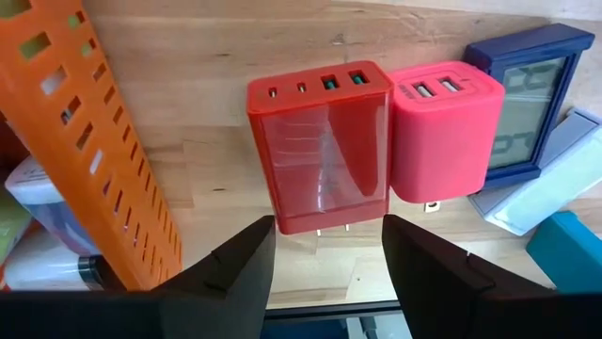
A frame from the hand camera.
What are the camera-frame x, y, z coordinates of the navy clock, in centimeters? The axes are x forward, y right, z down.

(10.9, 8.3, -2.8)

